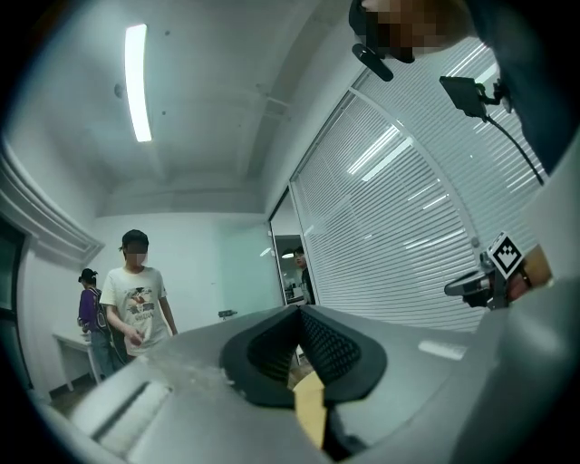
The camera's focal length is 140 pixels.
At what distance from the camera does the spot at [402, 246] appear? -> 56.3 cm
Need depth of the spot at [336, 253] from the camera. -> 96.0 cm
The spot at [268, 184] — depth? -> 209.5 cm
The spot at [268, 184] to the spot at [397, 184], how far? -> 186.3 cm
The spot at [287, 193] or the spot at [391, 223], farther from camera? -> the spot at [287, 193]
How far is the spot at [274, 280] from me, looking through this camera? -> 188.2 cm
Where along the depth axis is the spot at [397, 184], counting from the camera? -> 56.4 cm
